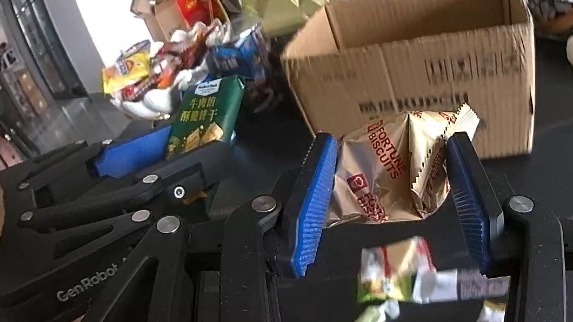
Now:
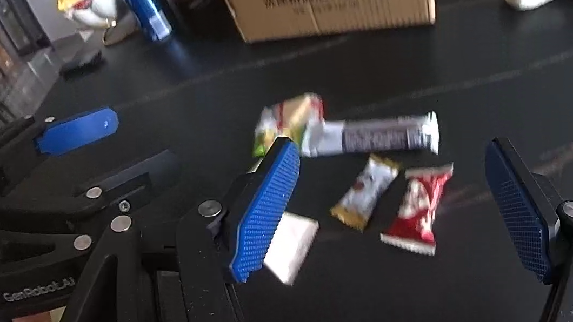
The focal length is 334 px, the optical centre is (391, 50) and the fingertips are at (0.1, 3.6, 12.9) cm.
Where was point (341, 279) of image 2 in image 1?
out of view
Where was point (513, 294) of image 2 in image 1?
out of view
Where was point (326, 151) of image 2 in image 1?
[440, 299]
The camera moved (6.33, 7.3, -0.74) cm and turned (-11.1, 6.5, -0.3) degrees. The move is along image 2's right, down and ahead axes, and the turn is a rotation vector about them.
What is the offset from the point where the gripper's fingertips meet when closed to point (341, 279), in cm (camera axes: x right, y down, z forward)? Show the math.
Same point in image 1: out of view, so can't triangulate
Depth by eye: about 18.0 cm
Right of the camera: about -3.3 cm
Down from the camera: about 15.0 cm
From the fingertips = (right, down, depth) - fingertips = (-3.3, 15.0, 18.0) - (0.1, 3.6, 12.9) = (-3.4, 11.4, 5.1) cm
Would closing now pinch that exact spot? no
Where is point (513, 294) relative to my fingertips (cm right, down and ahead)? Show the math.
Same point in image 1: out of view, so can't triangulate
Depth by eye: about 15.5 cm
Right of the camera: about 7.5 cm
Down from the camera: about 15.0 cm
From the fingertips = (right, down, depth) - fingertips = (7.5, 15.0, 15.5) - (0.1, 3.6, 12.9) = (7.4, 11.4, 2.6) cm
Would closing now pinch that exact spot? no
